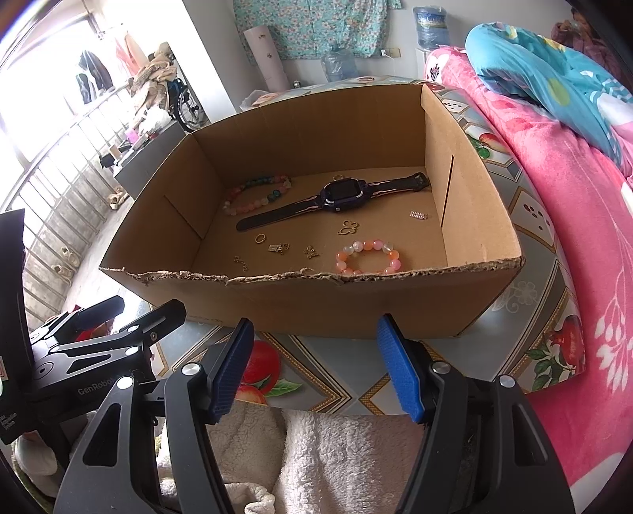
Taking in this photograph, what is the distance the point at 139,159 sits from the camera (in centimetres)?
116.4

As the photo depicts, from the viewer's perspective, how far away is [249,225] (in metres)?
0.292

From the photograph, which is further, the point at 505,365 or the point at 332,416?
the point at 332,416

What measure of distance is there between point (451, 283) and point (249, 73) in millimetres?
2326

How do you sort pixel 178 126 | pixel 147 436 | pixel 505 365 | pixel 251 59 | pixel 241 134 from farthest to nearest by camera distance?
pixel 251 59 → pixel 178 126 → pixel 241 134 → pixel 505 365 → pixel 147 436

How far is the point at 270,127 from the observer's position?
265 millimetres

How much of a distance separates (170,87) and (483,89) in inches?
87.16

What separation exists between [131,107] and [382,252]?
2381 millimetres

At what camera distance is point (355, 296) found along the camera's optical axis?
114 millimetres

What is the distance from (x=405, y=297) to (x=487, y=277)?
0.040m

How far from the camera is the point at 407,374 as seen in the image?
7.4cm

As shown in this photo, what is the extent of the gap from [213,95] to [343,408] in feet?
6.865

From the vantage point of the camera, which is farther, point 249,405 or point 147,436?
point 249,405

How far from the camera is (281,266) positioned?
25.0 cm

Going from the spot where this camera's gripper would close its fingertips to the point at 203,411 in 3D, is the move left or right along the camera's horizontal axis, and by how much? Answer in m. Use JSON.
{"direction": "left", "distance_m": 0.035}

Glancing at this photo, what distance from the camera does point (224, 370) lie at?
0.252 ft

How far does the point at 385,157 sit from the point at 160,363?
0.369 meters

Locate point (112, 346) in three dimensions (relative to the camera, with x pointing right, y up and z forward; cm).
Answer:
(-10.6, -4.5, 9.0)

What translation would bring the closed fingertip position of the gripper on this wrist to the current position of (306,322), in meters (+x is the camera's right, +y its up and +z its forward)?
(-0.006, -0.005, 0.034)

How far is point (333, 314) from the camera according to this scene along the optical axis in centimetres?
14.1

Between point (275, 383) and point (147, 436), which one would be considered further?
point (275, 383)

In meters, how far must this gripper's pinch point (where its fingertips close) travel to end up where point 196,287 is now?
0.073

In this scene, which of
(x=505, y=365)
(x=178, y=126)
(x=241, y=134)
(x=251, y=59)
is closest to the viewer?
(x=505, y=365)

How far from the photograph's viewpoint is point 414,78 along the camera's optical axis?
1530 millimetres

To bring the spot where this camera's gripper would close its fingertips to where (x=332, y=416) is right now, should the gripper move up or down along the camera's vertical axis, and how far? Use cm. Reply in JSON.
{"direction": "down", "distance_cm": 9.7}

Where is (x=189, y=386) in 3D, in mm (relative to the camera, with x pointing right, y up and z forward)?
(-40, -40, 64)

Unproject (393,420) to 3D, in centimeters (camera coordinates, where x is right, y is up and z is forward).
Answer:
(6.6, -13.0, 16.1)
